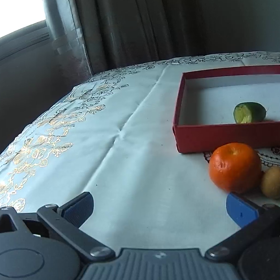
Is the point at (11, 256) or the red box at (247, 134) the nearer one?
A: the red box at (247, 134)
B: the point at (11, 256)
B: the point at (11, 256)
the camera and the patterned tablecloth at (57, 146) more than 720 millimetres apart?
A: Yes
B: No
B: No
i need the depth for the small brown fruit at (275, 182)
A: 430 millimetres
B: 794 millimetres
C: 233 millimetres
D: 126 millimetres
D: 126 millimetres
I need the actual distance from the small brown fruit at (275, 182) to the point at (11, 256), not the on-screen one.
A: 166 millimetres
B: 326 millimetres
A: 166 millimetres
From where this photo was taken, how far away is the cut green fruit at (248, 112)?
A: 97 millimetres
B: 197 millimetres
B: 197 millimetres
